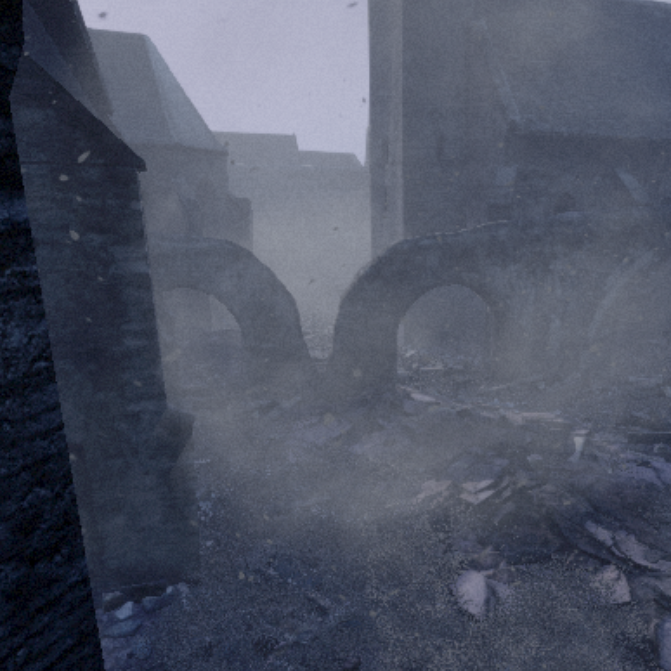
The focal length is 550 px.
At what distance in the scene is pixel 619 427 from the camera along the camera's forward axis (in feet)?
36.2

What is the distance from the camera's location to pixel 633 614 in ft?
18.2

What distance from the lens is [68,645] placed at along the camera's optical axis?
1797mm

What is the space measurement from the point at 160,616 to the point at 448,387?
30.5 feet

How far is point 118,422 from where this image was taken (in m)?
6.39

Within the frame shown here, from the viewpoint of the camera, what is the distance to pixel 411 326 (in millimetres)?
19711

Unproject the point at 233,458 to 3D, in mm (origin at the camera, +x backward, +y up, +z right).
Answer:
(-10215, -2243, -1830)

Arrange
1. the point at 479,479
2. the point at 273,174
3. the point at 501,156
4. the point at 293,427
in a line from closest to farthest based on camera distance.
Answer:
the point at 479,479
the point at 293,427
the point at 501,156
the point at 273,174

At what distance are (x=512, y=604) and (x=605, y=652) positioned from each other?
0.98 meters

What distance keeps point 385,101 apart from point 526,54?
499cm

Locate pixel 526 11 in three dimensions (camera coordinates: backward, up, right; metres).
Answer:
(-19.84, 11.75, 6.96)

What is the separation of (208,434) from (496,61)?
586 inches

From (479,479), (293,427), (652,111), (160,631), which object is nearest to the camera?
(160,631)

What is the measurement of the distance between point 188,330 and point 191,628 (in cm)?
1595

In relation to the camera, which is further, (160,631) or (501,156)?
(501,156)

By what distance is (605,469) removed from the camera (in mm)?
8979

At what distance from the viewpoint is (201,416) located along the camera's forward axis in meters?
12.6

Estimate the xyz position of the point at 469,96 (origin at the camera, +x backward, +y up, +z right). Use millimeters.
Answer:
(-18959, 8247, 4650)

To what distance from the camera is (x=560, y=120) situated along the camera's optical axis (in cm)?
1740

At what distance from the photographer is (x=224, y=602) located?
5938mm

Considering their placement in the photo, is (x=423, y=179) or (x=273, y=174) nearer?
(x=423, y=179)

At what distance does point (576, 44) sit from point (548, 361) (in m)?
12.9
